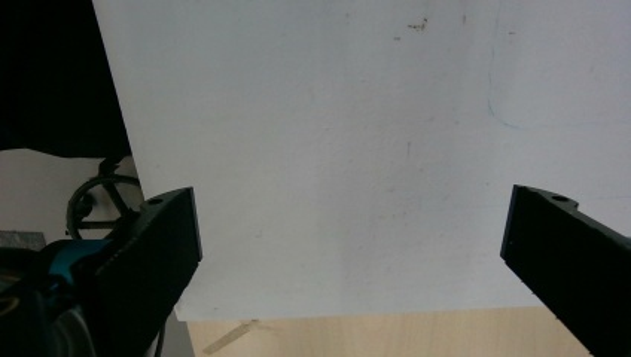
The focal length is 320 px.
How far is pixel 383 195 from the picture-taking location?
0.294m

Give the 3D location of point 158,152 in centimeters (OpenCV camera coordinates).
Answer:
(-13.5, -2.2, 27.7)

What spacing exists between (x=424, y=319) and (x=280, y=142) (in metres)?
0.268

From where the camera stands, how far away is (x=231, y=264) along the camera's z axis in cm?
31.8

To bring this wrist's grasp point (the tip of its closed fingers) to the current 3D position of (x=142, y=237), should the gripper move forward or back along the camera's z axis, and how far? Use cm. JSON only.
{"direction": "back", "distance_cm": 4.4}

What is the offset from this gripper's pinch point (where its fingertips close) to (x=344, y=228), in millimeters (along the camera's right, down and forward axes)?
(19, 41, 193)

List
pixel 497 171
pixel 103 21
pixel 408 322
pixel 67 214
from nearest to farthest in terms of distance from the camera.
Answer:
1. pixel 103 21
2. pixel 497 171
3. pixel 408 322
4. pixel 67 214

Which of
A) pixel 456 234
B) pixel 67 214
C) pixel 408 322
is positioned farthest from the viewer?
pixel 67 214

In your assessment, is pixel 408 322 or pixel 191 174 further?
pixel 408 322

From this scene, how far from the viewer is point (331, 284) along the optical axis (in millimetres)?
328

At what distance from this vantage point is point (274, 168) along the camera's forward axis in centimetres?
28.3

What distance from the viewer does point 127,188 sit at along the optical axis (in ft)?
3.145

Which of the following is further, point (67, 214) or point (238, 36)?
point (67, 214)

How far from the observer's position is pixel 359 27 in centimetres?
24.5

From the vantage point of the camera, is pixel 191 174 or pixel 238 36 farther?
pixel 191 174

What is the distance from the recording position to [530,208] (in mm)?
87

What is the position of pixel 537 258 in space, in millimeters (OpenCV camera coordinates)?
(59, 21, 85)

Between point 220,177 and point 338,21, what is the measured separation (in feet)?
0.527

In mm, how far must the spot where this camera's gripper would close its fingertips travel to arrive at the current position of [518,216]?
54

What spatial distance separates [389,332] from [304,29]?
0.339 metres

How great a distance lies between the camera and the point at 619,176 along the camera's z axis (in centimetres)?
29.1

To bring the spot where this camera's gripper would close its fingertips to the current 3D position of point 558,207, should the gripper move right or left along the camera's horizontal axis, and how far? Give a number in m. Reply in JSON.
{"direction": "right", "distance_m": 0.050}

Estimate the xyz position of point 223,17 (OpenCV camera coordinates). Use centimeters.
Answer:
(-6.8, -12.1, 24.2)

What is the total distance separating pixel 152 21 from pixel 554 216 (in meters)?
0.275

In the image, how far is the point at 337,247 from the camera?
31.2cm

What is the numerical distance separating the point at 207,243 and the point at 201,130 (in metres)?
0.110

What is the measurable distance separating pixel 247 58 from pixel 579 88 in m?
0.270
